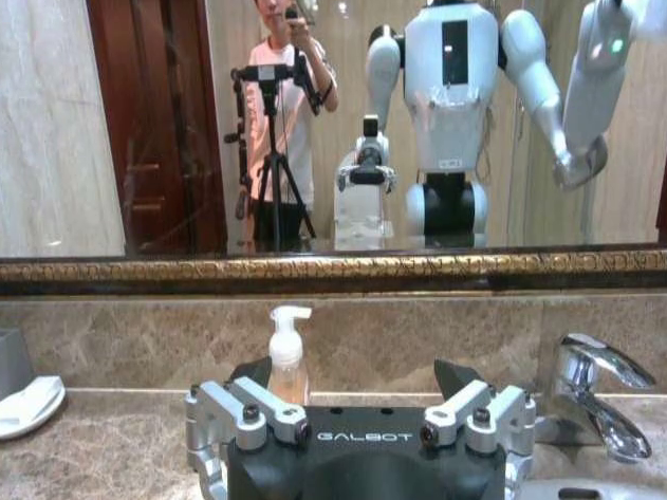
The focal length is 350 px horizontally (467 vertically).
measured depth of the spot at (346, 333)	49.4 centimetres.
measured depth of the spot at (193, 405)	14.6 centimetres.
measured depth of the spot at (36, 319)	54.4 centimetres.
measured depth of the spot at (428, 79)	99.8 centimetres.
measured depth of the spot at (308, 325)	49.8 centimetres.
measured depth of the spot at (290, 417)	11.9 centimetres.
